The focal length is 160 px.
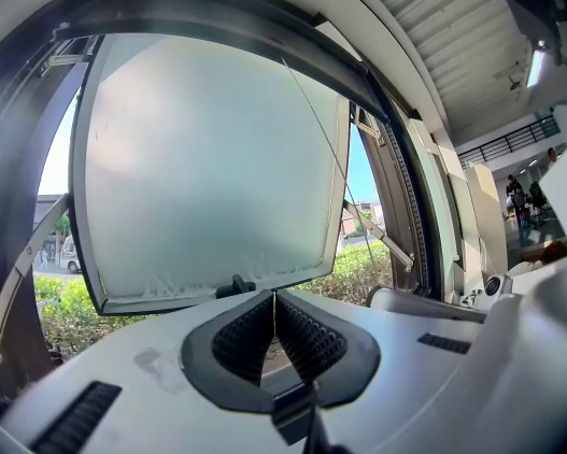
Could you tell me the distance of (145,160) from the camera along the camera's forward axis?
0.274m

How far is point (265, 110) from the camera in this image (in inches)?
15.47

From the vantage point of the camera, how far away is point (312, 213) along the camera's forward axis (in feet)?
1.900

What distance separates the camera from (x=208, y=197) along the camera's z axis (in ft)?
1.241

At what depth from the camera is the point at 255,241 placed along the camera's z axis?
0.483m

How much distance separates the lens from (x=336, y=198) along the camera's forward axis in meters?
0.596

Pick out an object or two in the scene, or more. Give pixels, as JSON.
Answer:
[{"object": "cord", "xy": [332, 151]}]

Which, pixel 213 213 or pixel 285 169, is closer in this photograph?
pixel 213 213

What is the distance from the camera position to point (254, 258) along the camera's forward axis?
49.4 cm

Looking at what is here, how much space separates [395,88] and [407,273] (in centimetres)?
185.4

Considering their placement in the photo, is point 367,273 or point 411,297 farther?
point 367,273

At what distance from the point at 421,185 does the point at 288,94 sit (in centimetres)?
48.6

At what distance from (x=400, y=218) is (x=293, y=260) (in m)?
0.377

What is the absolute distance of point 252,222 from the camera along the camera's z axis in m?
0.462

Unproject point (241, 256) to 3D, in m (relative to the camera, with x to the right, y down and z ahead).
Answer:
(-0.123, 0.089, 0.469)

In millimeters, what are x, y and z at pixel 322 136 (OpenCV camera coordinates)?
(143, -321, 521)

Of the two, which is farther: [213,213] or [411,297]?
[213,213]

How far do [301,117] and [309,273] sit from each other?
0.555m
